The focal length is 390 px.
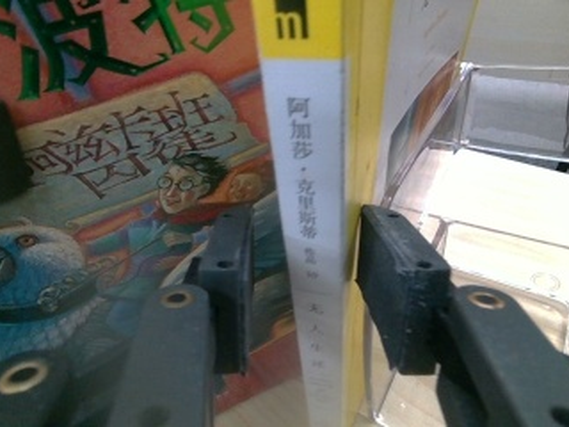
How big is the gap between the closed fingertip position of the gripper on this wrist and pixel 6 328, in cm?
9.9

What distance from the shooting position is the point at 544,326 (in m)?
0.233

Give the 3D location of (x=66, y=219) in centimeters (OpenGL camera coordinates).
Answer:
(-6.4, -0.2, -11.2)

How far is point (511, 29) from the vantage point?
3.876ft

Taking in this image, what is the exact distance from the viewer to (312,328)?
0.109 meters

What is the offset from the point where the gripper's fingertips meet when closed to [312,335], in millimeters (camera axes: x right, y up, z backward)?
(2, -29, 0)

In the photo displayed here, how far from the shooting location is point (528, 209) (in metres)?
0.304

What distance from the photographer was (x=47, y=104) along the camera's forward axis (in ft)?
0.296

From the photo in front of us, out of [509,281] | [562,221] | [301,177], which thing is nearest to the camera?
[301,177]

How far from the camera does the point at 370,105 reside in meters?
0.079

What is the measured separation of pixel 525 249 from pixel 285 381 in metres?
0.191

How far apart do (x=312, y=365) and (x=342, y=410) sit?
3.3 cm

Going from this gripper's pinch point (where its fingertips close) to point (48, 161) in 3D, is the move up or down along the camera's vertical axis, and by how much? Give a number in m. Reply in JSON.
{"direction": "up", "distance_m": 0.020}

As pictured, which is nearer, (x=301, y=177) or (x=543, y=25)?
(x=301, y=177)

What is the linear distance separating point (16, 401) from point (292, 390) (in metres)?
0.192

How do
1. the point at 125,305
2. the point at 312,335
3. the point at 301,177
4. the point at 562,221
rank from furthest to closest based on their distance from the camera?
the point at 562,221, the point at 125,305, the point at 312,335, the point at 301,177

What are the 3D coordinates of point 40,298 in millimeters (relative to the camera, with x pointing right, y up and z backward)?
(-77, -27, -119)

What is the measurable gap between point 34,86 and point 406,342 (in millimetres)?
98

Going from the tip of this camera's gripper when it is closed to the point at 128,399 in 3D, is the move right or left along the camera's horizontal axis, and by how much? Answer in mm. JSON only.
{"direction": "left", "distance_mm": 26}

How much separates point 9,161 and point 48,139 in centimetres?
1.2

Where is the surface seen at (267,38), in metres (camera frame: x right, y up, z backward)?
(-0.003, 0.027, -0.060)

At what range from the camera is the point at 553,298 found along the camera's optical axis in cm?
24.5

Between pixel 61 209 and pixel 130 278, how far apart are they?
1.38 inches

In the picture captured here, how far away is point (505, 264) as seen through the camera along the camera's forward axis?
269mm

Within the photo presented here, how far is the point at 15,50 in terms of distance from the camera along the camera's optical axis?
79 millimetres

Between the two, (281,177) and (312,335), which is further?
(312,335)

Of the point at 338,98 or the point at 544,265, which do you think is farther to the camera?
the point at 544,265
